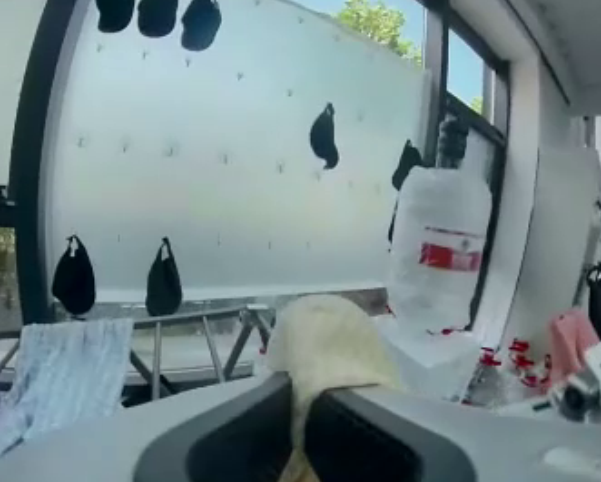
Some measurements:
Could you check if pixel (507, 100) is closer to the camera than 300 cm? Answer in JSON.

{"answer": true}

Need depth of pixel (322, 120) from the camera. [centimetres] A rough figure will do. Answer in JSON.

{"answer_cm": 109}

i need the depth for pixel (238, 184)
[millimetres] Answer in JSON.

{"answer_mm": 997}

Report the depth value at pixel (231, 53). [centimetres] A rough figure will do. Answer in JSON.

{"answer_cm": 88}

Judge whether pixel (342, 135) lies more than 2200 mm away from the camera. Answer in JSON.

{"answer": false}

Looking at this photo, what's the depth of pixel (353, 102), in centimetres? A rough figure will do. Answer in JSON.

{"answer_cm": 116}

